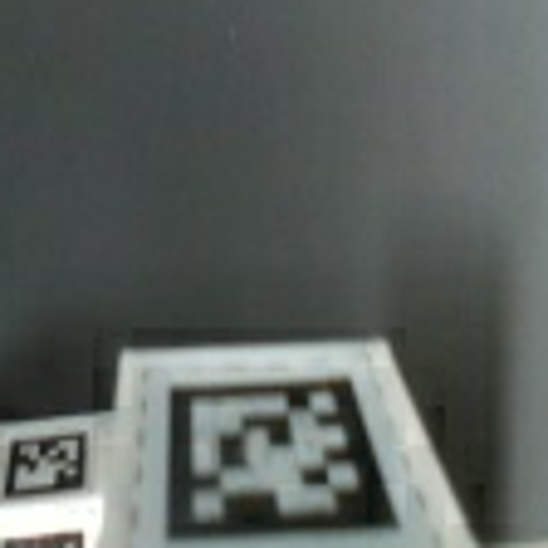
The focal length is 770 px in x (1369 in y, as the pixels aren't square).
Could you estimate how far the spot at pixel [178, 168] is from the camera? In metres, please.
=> 0.218 metres
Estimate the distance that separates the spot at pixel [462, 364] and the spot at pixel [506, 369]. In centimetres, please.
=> 1.4 centimetres
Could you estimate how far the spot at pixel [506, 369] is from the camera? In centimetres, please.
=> 24.6 centimetres
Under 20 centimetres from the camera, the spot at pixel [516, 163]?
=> no
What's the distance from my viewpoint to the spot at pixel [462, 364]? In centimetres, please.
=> 24.3 centimetres
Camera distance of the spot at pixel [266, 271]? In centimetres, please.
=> 22.6 centimetres
